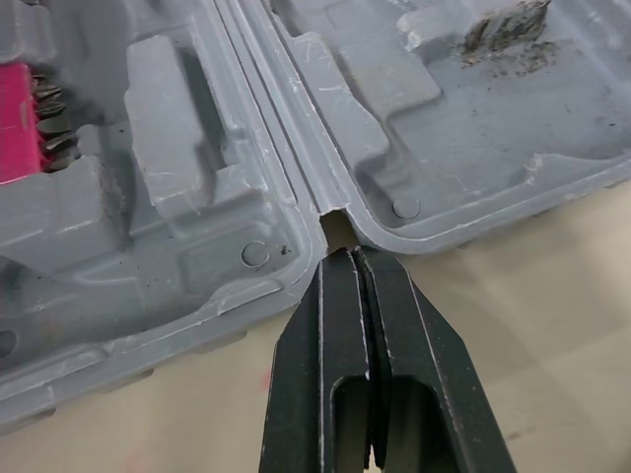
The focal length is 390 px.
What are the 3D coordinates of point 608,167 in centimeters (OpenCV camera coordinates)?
(7.0, -1.7, 9.1)

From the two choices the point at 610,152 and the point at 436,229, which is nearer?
the point at 436,229

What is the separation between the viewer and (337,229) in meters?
0.10

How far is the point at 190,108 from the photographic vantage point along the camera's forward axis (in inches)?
4.21

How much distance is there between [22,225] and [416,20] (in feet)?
0.41

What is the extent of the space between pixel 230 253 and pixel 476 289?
0.07 meters

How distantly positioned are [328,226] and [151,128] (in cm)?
5.5

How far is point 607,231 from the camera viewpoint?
0.12 meters

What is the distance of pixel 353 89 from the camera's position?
11.7 centimetres

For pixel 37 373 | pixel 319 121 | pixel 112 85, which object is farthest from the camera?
pixel 112 85

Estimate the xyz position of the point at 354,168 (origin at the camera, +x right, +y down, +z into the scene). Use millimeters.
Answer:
(10, -18, 99)

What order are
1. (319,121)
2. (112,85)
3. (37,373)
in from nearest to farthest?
(37,373), (319,121), (112,85)

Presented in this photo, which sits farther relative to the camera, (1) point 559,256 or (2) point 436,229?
(1) point 559,256

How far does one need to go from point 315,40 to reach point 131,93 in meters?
0.06

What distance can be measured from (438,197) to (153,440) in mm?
100

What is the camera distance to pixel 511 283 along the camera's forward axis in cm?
11.3

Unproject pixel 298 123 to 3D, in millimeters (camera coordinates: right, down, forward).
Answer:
(-4, -30, 101)

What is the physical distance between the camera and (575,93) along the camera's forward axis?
0.12 m

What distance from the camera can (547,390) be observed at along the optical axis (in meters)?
0.10

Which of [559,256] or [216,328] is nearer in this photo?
[216,328]

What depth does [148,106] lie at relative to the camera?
10.7 cm

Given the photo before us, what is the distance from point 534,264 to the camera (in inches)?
4.47

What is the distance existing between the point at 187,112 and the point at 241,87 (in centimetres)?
1.6
